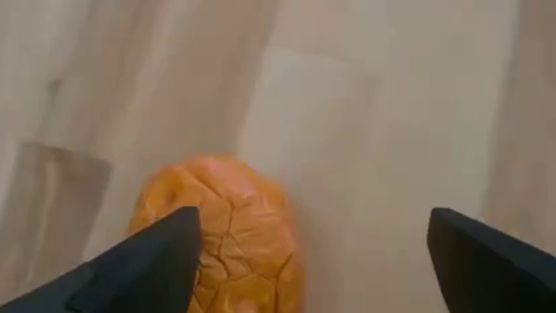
Report the depth value at the point at (141, 19). In centimeters, please. No need to be exact. 17 centimetres
Tell me the distance between the point at (18, 184) and the point at (539, 207). In centimeters, please. No need to be exact. 19 centimetres
Judging from the image, how far is the point at (258, 42) from the point at (343, 108)? In centimeters, please. No need to be exact. 4 centimetres
